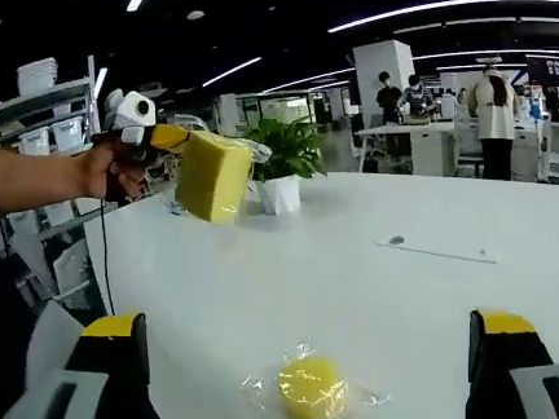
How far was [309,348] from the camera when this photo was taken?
365 mm

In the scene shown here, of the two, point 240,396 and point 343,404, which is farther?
point 240,396

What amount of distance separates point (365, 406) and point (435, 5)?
4344 mm

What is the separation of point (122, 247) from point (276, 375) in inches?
33.25

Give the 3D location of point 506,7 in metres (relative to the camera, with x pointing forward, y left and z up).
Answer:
(2.273, -3.588, 3.303)

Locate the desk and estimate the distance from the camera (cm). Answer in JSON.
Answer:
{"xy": [514, 291], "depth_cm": 32.1}

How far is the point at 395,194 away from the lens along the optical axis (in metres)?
0.896

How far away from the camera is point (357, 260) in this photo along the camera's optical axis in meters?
0.568

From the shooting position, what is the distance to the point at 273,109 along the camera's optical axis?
580.0 cm

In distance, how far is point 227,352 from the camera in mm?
384

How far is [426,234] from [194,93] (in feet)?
22.017

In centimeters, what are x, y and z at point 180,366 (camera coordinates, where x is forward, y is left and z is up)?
(36.1, 16.3, -24.9)

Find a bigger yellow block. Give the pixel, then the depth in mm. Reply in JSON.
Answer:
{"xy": [212, 177], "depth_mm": 258}

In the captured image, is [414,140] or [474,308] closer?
[474,308]

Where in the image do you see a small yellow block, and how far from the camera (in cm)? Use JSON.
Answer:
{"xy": [311, 387], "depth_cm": 25.8}

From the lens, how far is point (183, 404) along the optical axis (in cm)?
29.0

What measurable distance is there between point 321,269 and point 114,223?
1.221 m

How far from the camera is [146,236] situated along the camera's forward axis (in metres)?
0.988

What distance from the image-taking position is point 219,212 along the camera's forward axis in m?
0.268

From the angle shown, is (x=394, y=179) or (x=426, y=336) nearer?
(x=426, y=336)
